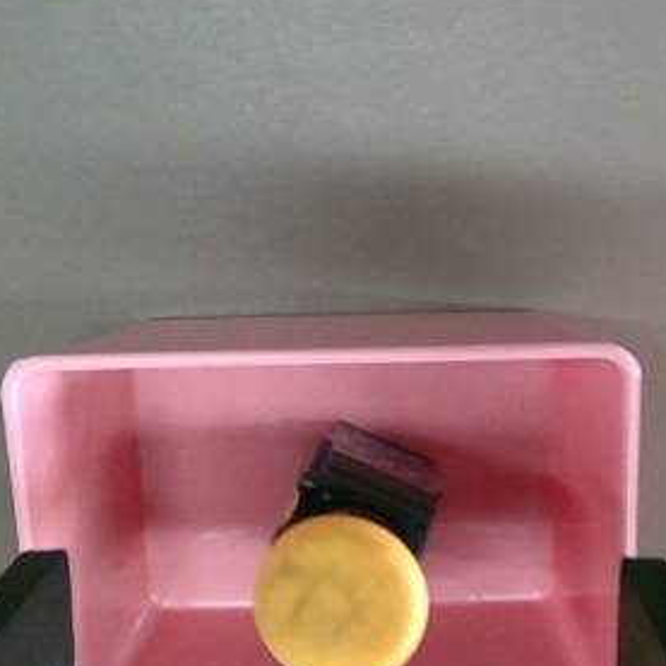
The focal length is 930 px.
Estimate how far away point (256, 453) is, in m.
0.284
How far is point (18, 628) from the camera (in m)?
0.129
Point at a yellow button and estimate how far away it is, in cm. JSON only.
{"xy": [342, 597], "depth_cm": 20.5}
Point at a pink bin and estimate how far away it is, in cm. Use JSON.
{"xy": [164, 436], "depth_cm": 28.3}
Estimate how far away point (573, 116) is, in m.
0.272
